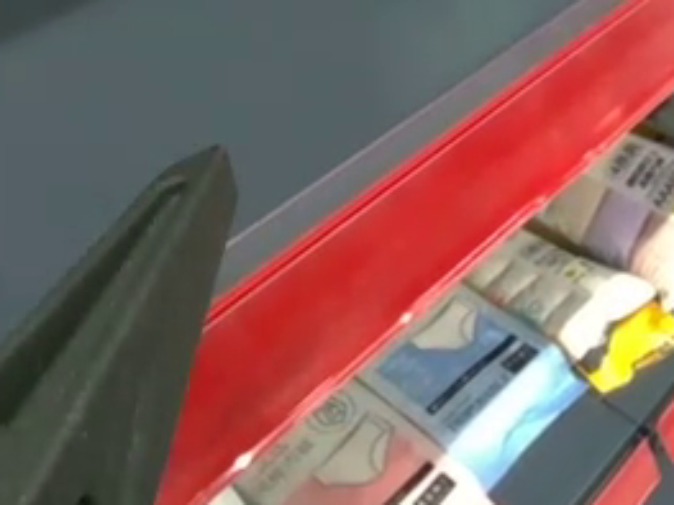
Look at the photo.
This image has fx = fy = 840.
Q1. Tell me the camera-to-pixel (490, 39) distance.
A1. 26.4 centimeters

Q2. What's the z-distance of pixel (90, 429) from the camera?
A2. 9.1 centimeters

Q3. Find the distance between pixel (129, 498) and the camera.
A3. 10.1 centimeters

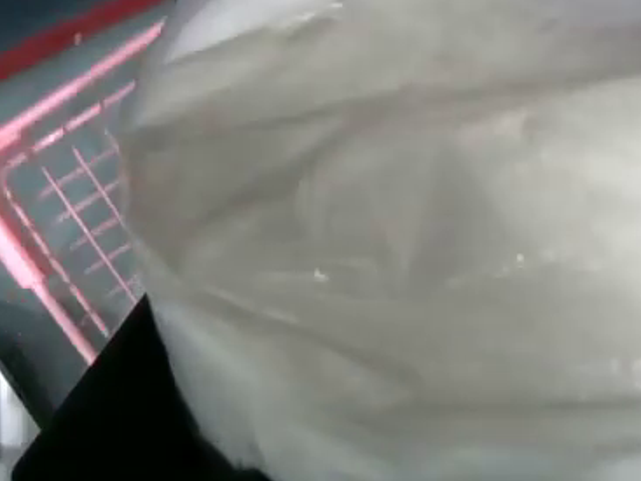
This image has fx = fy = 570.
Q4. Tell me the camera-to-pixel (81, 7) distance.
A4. 84.7 centimeters

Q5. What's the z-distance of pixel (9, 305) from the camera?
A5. 97.0 centimeters

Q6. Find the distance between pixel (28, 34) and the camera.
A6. 84.3 centimeters

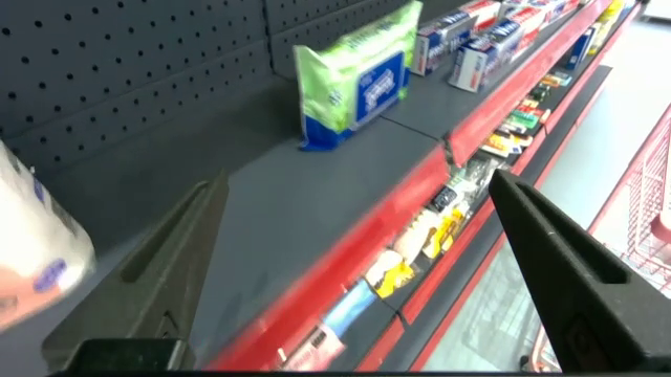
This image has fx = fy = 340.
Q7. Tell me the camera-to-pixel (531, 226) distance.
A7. 10.2 centimeters

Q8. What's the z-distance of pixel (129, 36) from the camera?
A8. 38.9 centimeters

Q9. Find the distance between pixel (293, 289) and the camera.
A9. 27.3 centimeters

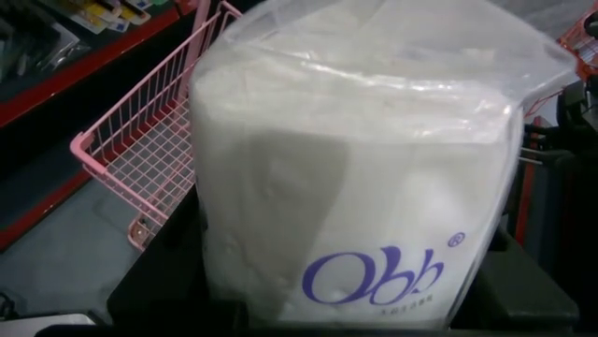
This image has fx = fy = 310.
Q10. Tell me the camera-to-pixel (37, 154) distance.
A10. 101.7 centimeters

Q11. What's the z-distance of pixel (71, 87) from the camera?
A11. 80.8 centimeters

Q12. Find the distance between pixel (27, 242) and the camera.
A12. 100.4 centimeters

